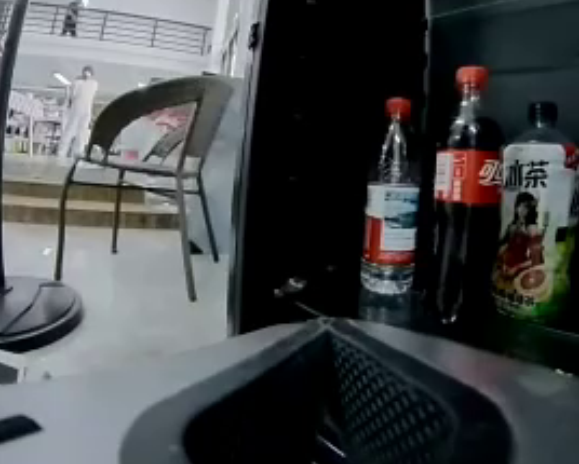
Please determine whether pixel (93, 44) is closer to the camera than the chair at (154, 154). no
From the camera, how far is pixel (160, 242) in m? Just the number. 1.73
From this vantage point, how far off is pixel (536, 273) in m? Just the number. 0.27
